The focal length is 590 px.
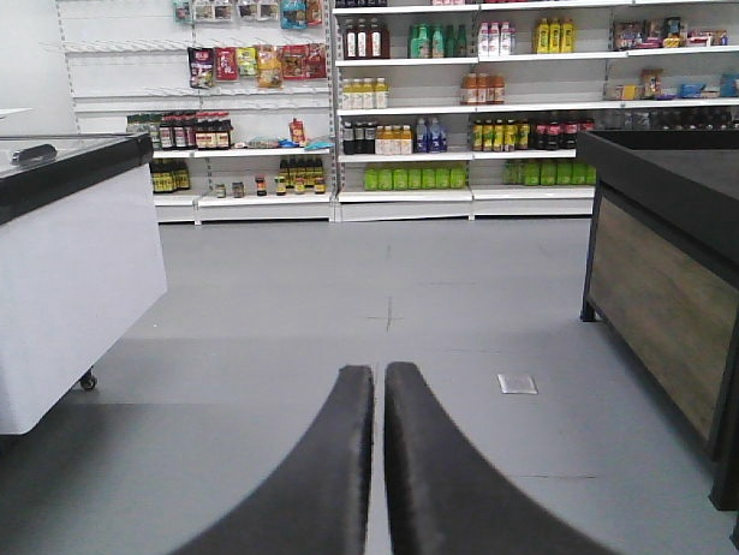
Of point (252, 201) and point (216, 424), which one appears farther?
point (252, 201)

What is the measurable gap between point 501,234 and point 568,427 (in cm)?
197.5

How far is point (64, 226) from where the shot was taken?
1.36 metres

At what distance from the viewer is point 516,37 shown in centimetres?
384.9

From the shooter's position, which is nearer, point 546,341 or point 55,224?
point 55,224

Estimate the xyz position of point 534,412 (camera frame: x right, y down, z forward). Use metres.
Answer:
(0.495, 0.408, 1.811)

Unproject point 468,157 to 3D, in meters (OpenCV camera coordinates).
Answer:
(0.636, -0.776, 3.828)

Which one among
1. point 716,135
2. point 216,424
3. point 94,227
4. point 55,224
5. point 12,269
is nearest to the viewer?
point 12,269

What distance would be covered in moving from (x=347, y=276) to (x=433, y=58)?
5.302 feet

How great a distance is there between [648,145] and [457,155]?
1.76m

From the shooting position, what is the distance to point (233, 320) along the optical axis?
251.6 centimetres

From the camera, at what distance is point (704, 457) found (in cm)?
160.0

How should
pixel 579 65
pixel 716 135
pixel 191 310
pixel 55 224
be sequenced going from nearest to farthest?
1. pixel 55 224
2. pixel 716 135
3. pixel 191 310
4. pixel 579 65

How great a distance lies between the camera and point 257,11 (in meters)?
3.87

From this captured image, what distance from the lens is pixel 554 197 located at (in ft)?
12.56

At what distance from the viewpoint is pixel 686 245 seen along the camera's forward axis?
150.3cm

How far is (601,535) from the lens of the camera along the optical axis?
1.36 metres

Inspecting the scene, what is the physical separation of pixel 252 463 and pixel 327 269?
1551 millimetres

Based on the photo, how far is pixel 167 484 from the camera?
1556 mm

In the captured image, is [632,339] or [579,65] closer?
[632,339]

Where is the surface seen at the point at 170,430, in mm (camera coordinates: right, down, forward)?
(-589, 452, 1783)

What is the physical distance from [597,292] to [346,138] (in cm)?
218.9

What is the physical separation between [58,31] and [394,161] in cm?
240.2
